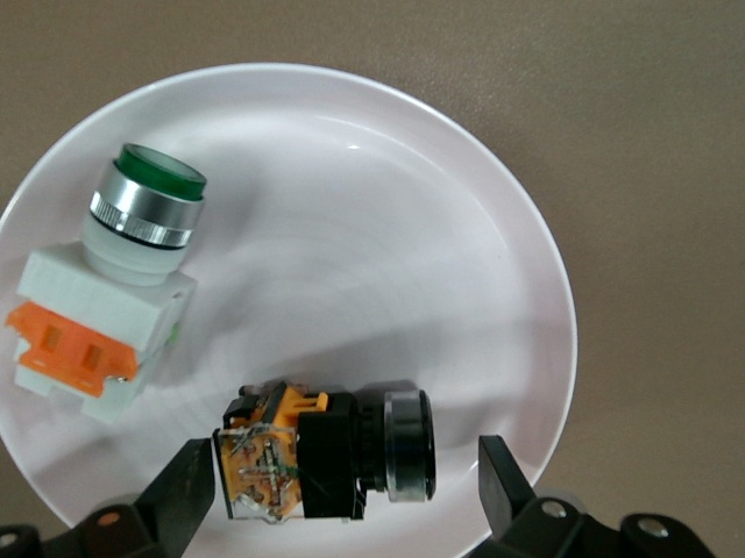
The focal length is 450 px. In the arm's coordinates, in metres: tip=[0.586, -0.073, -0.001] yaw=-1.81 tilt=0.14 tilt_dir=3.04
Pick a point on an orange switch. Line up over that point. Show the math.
Orange switch: at (321, 455)
Going straight down, the gripper lands at: (345, 444)
Gap right in the image ≈ -0.006 m
Gap up in the image ≈ 0.013 m, ignoring height (the point only appears below the landing spot because of the viewpoint)
Image right, in the arm's axes = (cos(yaw), sin(yaw)) = (cos(-1.81), sin(-1.81)) = (-0.237, -0.972)
Image up, in the arm's axes = (-sin(yaw), cos(yaw)) = (0.972, -0.237)
Move = gap right * image right + gap up * image up = -0.006 * (-0.237, -0.972) + 0.013 * (0.972, -0.237) = (0.014, 0.003) m
Target = tip + move = (0.586, -0.073) + (0.014, 0.003) = (0.600, -0.070) m
Distance to move = sqrt(0.014^2 + 0.003^2) = 0.014 m
Lined up before the move (within 0.02 m)? 0.014 < 0.02, so yes
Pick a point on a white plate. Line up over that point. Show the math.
White plate: at (466, 234)
Going straight down, the gripper lands at: (345, 444)
Gap right in the image ≈ 0.041 m
Gap up in the image ≈ 0.077 m
Image right, in the arm's axes = (cos(yaw), sin(yaw)) = (cos(-1.81), sin(-1.81)) = (-0.237, -0.972)
Image up, in the arm's axes = (-sin(yaw), cos(yaw)) = (0.972, -0.237)
Move = gap right * image right + gap up * image up = 0.041 * (-0.237, -0.972) + 0.077 * (0.972, -0.237) = (0.065, -0.058) m
Target = tip + move = (0.586, -0.073) + (0.065, -0.058) = (0.651, -0.131) m
Distance to move = sqrt(0.065^2 + (-0.058)^2) = 0.087 m
Lined up before the move (within 0.02 m)? 0.087 >= 0.02, so no
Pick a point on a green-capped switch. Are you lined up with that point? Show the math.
Green-capped switch: at (110, 291)
Going straight down, the gripper lands at: (345, 444)
Gap right in the image ≈ -0.061 m
Gap up in the image ≈ 0.066 m
Image right, in the arm's axes = (cos(yaw), sin(yaw)) = (cos(-1.81), sin(-1.81)) = (-0.237, -0.972)
Image up, in the arm's axes = (-sin(yaw), cos(yaw)) = (0.972, -0.237)
Move = gap right * image right + gap up * image up = -0.061 * (-0.237, -0.972) + 0.066 * (0.972, -0.237) = (0.079, 0.044) m
Target = tip + move = (0.586, -0.073) + (0.079, 0.044) = (0.665, -0.029) m
Distance to move = sqrt(0.079^2 + 0.044^2) = 0.090 m
Lined up (within 0.02 m)? 0.090 >= 0.02, so no
